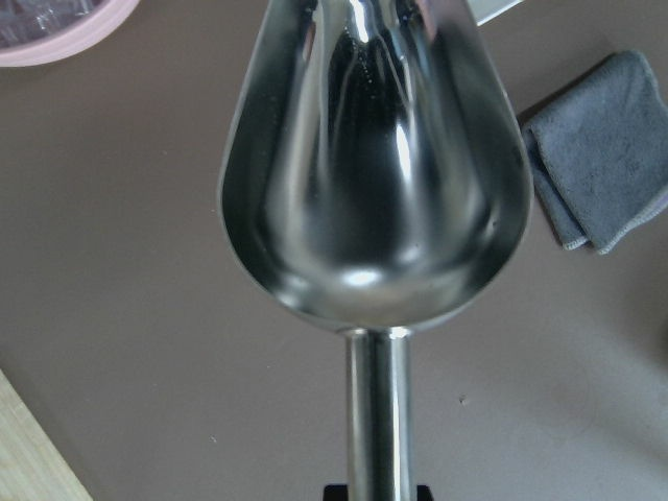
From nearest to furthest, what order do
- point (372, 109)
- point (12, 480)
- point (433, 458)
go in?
1. point (372, 109)
2. point (12, 480)
3. point (433, 458)

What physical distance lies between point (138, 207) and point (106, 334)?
0.091 metres

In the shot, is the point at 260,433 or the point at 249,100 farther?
the point at 260,433

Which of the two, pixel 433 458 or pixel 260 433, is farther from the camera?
pixel 433 458

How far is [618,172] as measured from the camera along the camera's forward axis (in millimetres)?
396

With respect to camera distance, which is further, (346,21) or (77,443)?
(77,443)

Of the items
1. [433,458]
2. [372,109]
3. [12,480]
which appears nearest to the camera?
[372,109]

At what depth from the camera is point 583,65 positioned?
1.277ft

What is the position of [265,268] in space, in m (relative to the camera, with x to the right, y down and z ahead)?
(-0.019, 0.005, 0.132)

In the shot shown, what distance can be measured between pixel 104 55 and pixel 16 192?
109 millimetres

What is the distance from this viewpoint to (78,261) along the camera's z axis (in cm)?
32.9

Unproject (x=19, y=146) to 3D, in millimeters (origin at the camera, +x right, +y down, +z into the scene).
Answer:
(-209, -68, 319)

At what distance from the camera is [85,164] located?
32.6cm

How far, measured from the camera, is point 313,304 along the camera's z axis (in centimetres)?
12.4

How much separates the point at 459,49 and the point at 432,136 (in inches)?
2.50

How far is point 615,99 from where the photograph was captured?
1.280 ft

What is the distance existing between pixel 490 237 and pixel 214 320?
0.256m

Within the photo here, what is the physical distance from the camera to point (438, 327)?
14.87 inches

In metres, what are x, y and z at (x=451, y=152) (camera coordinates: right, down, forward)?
(0.032, -0.026, 0.133)

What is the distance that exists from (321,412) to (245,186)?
269 mm

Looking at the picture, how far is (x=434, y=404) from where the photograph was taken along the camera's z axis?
38.1cm

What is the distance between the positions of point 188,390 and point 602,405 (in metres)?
0.339

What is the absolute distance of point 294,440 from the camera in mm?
362
